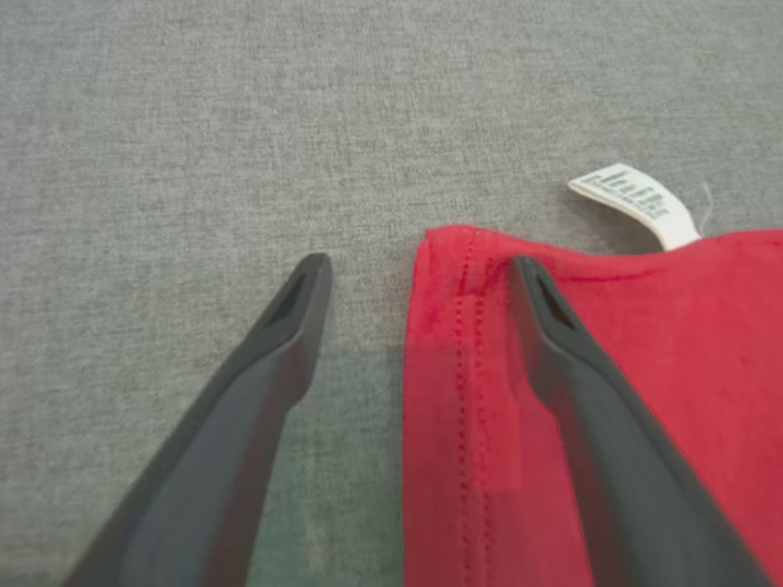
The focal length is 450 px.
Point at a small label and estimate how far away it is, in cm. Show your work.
Pixel: (617, 184)
Edges: (594, 172), (697, 238)
Size in pixels = √((697 - 594)² + (238 - 172)²) = 122 px
Actual size ≈ 3.3 cm
Depth = focal length · actual size / size in pixels = 450 · 3.3 / 122 = 12.2 cm
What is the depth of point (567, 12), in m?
0.152
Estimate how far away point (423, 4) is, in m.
0.146
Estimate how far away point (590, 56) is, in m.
0.145
